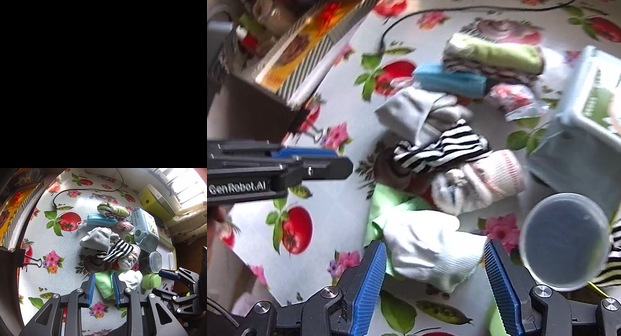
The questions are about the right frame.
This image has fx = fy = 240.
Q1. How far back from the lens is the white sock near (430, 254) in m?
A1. about 0.184m

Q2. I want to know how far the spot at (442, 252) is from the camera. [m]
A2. about 0.180m

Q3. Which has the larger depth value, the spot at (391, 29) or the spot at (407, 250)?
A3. the spot at (391, 29)

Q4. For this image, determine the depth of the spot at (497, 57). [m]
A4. about 0.221m

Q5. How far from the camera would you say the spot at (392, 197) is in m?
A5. about 0.251m

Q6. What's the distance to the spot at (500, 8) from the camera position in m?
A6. about 0.316m

